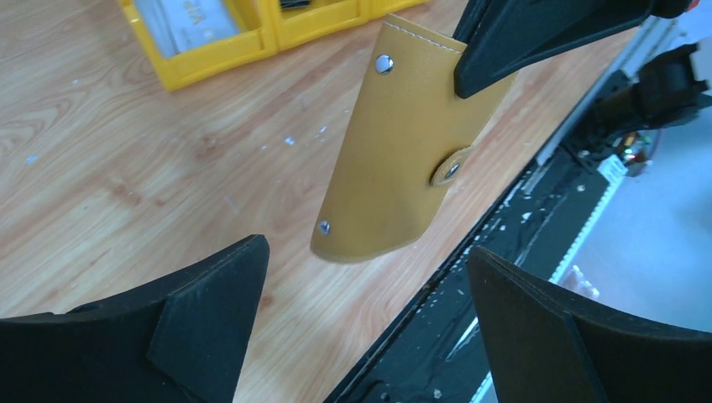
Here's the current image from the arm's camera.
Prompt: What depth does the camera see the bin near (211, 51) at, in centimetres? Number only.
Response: 34.4

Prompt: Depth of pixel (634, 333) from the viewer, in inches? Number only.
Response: 2.5

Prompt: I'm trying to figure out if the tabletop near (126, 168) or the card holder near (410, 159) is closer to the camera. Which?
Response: card holder

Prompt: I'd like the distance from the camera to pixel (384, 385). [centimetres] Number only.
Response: 38.7

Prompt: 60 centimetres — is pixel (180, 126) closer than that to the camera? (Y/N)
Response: Y

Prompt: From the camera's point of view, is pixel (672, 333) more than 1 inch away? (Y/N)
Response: Y

